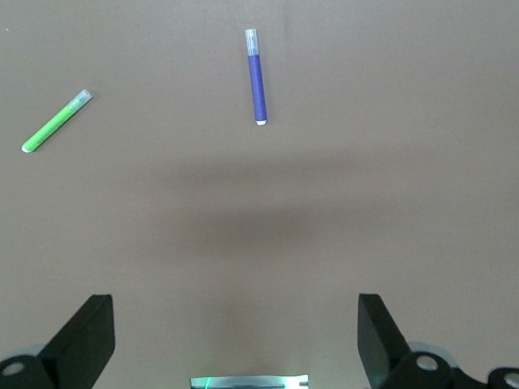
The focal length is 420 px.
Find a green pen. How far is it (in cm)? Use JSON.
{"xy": [84, 96], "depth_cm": 59.1}
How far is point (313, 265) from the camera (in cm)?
63.9
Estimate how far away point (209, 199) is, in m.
0.622
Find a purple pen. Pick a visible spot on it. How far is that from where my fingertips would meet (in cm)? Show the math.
Where the fingertips would meet: pixel (236, 304), depth: about 16.4 cm
Purple pen: pixel (251, 34), depth: about 56.4 cm
Ahead = object depth - fingertip depth = 56.4 - 16.4 = 40.0 cm
Right of the fingertips: about -0.5 cm
Down from the fingertips: about -21.5 cm
Distance = sqrt(ahead^2 + right^2 + down^2) = sqrt(40.0^2 + (-0.5)^2 + (-21.5)^2) = 45.4 cm
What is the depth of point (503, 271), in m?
0.630
